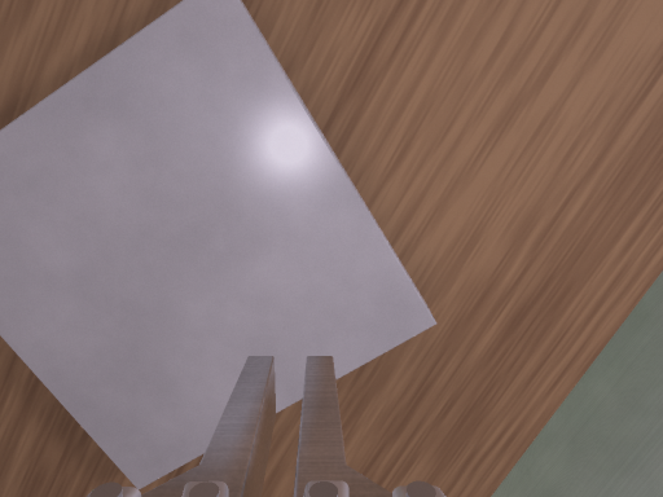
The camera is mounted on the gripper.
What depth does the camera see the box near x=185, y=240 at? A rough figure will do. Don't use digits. ten inches
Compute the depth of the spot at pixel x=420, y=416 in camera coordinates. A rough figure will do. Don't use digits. twelve inches
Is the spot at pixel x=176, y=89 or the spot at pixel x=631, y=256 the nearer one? the spot at pixel x=176, y=89
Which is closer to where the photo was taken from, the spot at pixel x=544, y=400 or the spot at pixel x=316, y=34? the spot at pixel x=316, y=34
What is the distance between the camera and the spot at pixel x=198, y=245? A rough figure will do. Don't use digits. ten inches
